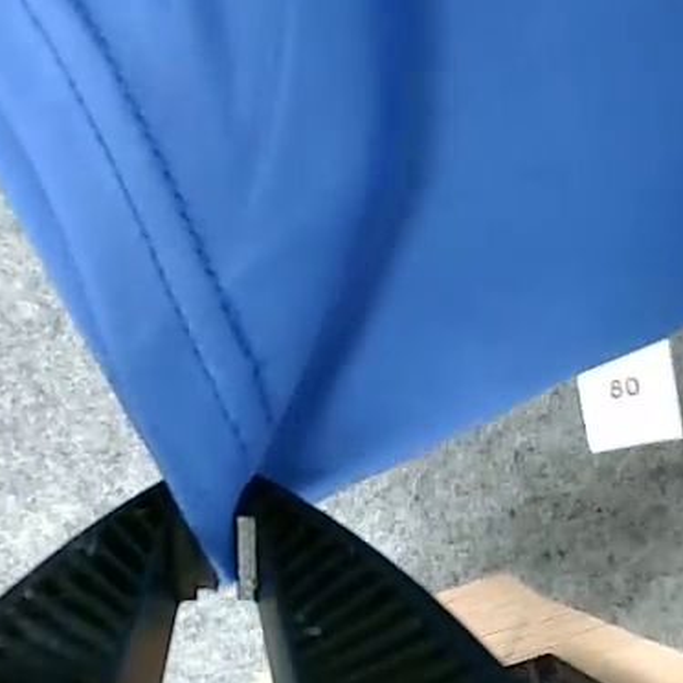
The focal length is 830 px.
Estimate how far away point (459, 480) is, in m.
0.18
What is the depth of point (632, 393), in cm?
17.6
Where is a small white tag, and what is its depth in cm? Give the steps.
Location: (627, 393)
Edge pixels: (580, 405), (676, 389)
Apparent size = √((676 - 580)² + (405 - 389)²) = 97 px
True size ≈ 1.9 cm
Distance from the camera = focal length × true size / apparent size = 830 × 1.9 / 97 = 16.3 cm
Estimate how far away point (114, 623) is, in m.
0.10
